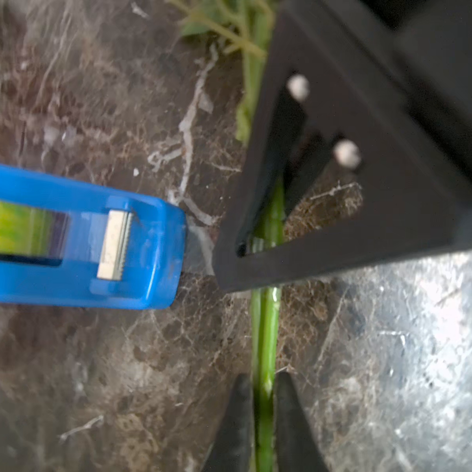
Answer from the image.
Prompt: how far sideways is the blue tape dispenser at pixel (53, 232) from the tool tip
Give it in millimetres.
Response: From here, 90 mm to the left.

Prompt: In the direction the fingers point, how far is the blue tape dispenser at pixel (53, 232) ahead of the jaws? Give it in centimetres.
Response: Looks like 4.0 cm.

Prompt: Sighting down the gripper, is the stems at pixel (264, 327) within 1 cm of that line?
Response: No.

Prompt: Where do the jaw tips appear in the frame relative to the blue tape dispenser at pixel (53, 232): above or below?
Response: The jaw tips appear below the blue tape dispenser at pixel (53, 232) in the frame.

